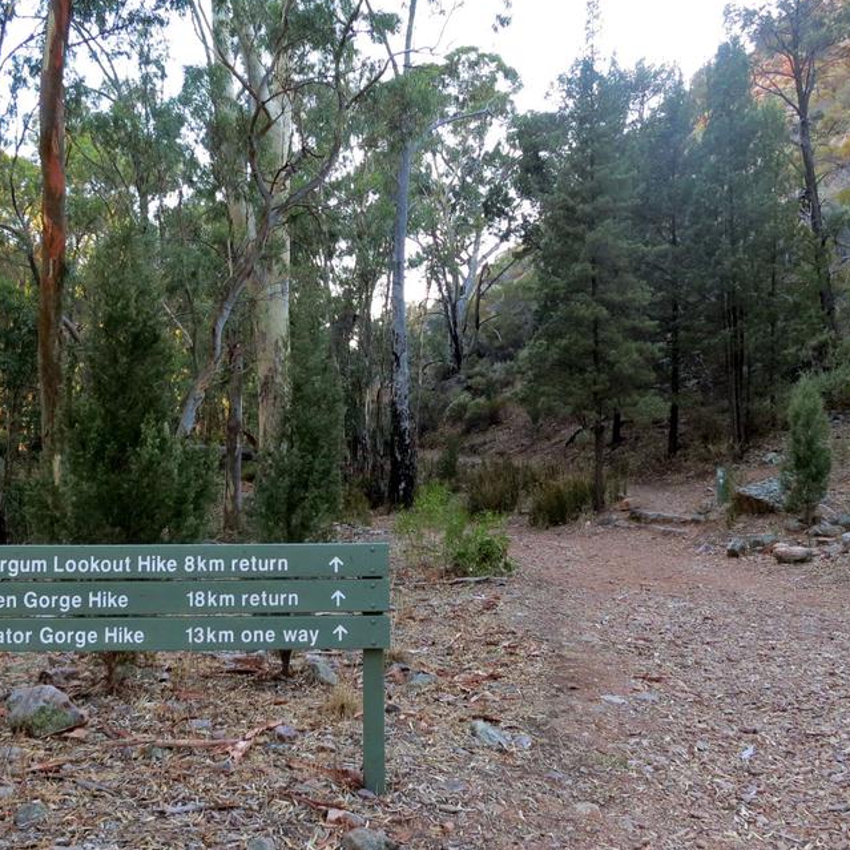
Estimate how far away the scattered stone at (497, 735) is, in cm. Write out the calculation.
Edge pixels: (470, 728), (530, 747)
Real size ≈ 32.0 cm
Size in pixels = √((530 - 470)² + (747 - 728)²) = 63 px
Focal length ≈ 800 px
Distance from the camera = focal length × real size / size in pixels = 800 × 32.0 / 63 = 406.3 cm
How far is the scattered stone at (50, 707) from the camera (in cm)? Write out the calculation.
Edge pixels: (5, 715), (85, 715)
Real size ≈ 38.2 cm
Size in pixels = 85 - 5 = 80 px
Distance from the camera = focal length × real size / size in pixels = 800 × 38.2 / 80 = 382.0 cm
